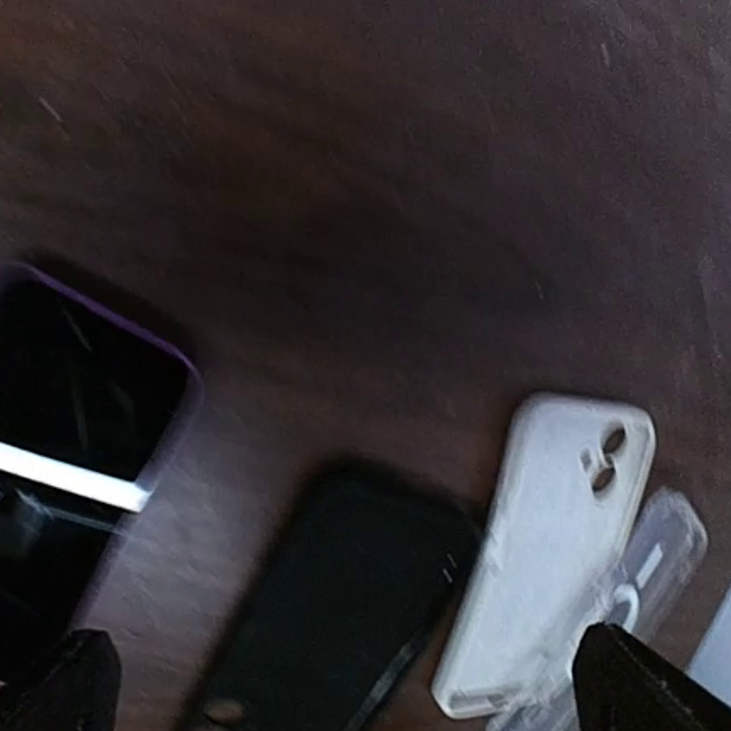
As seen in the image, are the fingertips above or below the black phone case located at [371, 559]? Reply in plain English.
In the image, the fingertips are below the black phone case located at [371, 559].

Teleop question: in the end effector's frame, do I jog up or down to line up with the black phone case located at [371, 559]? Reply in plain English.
In the tool frame, the vertical direction toward the black phone case located at [371, 559] is down.

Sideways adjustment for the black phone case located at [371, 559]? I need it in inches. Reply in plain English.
Centering the tool tip on the black phone case located at [371, 559] calls for a sideways translation of 0.4 inches to the right.

